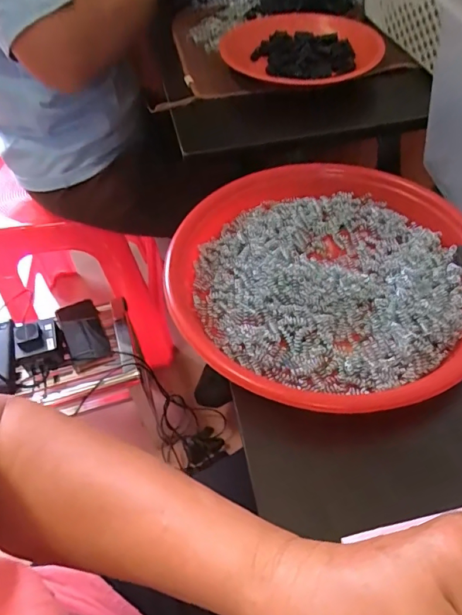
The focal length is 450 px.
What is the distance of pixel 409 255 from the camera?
356mm

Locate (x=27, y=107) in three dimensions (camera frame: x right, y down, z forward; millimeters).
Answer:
(-310, -304, 721)

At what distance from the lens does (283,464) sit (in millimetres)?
310

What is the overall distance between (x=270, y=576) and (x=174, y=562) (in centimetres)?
5.2

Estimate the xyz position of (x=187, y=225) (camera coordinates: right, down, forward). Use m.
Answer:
(-0.034, -0.065, 0.370)

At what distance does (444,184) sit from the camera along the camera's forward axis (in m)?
0.448

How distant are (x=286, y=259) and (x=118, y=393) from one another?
22.65 inches

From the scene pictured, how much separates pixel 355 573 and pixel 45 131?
796 millimetres

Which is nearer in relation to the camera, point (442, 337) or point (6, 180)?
point (442, 337)

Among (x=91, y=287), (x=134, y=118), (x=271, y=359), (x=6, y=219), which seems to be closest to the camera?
(x=271, y=359)

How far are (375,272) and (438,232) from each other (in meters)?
0.070

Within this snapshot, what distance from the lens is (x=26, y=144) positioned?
2.580 ft

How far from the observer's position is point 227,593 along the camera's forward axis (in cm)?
19.0

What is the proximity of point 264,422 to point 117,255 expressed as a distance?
0.797 m

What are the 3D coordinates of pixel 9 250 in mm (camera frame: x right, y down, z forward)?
(-445, -113, 937)

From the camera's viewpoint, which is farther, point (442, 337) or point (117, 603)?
point (117, 603)

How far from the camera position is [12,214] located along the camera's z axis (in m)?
0.911

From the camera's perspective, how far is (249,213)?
15.92 inches

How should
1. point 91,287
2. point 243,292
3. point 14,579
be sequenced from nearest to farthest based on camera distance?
point 14,579, point 243,292, point 91,287

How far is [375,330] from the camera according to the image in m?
0.318

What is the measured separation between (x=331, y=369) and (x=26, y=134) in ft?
2.285

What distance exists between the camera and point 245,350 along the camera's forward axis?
31.1 cm

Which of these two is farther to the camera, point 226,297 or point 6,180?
point 6,180
